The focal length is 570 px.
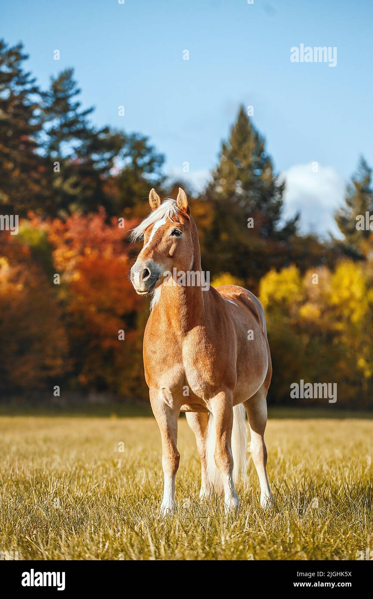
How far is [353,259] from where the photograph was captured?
147 ft

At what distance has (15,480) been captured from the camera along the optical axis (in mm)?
6523

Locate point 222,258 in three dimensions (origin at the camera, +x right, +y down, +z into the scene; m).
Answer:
(2.00, -2.29, 32.19)

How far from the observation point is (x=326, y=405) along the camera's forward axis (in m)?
32.6

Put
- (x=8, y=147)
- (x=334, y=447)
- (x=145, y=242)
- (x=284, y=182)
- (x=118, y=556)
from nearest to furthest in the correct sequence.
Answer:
(x=118, y=556), (x=145, y=242), (x=334, y=447), (x=8, y=147), (x=284, y=182)

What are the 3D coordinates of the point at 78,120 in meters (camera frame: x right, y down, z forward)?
(-6.82, -11.29, 36.12)

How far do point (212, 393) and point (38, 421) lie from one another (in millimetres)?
16753

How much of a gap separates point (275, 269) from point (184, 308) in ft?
104

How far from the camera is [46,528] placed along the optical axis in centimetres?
437

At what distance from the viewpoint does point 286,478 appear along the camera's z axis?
6.37 meters

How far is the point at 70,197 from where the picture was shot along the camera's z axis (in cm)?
3409

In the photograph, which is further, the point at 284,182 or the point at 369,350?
the point at 284,182

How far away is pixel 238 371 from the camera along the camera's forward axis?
16.8 feet

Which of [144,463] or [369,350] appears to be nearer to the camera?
[144,463]

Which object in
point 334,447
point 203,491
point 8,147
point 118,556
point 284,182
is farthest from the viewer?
point 284,182

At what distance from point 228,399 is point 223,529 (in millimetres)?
988

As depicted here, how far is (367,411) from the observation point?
105 ft

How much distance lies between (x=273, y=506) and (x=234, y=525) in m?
0.86

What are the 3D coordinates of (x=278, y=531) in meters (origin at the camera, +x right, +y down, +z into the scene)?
(0.66, 1.68, 4.12)

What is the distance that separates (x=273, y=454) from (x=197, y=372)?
5367 mm

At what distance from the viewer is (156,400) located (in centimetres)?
465

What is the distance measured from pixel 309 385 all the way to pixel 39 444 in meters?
18.8
